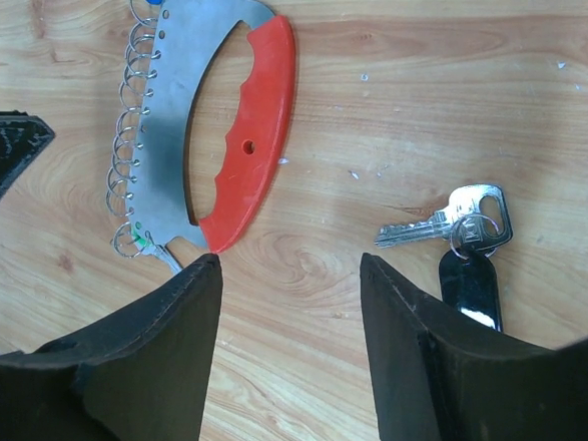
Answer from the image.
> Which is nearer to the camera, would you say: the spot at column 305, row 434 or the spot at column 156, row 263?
spot at column 305, row 434
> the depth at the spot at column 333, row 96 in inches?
7.2
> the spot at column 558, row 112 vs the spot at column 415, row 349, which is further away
spot at column 558, row 112
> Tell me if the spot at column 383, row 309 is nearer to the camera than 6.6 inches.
yes
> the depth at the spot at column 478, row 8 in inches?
5.9
